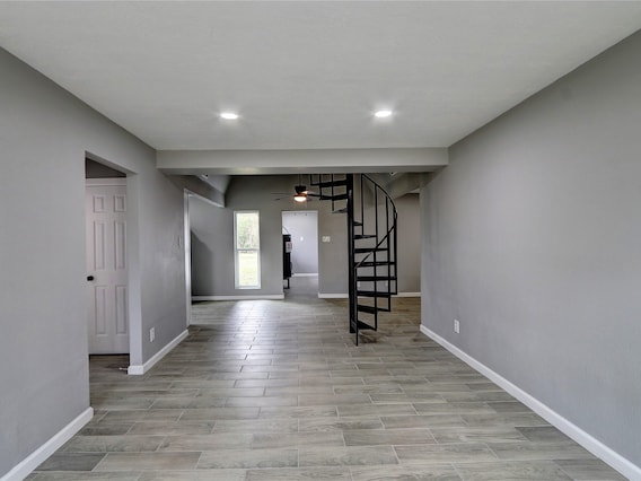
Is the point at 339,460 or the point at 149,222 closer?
the point at 339,460

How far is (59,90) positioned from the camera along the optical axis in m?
2.25

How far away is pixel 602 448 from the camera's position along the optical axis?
2114 mm

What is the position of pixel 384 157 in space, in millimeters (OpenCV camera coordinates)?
(753, -988, 4055)

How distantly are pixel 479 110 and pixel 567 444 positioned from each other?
254 cm

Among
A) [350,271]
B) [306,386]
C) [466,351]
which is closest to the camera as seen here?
[306,386]

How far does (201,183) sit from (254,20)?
4.66 meters

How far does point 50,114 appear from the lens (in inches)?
85.0

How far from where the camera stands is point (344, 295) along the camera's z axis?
26.8ft

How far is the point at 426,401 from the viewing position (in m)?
2.86

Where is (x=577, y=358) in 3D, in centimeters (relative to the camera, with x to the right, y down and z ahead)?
(169, 78, 230)

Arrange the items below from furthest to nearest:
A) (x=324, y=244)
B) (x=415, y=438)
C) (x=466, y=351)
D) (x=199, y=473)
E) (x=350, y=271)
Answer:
(x=324, y=244) → (x=350, y=271) → (x=466, y=351) → (x=415, y=438) → (x=199, y=473)

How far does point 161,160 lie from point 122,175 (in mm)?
474

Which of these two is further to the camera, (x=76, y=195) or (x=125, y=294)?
(x=125, y=294)

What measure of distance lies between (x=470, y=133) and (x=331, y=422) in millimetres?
3066

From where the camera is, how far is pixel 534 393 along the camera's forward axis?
2709 millimetres

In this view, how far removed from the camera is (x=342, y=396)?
2.92 m

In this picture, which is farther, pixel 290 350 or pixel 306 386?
pixel 290 350

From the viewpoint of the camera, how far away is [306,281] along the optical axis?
11262mm

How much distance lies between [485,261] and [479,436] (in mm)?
1590

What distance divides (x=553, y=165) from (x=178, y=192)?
167 inches

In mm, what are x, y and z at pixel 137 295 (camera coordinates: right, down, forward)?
(-1914, 571, 3430)

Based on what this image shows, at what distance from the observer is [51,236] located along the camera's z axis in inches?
84.4
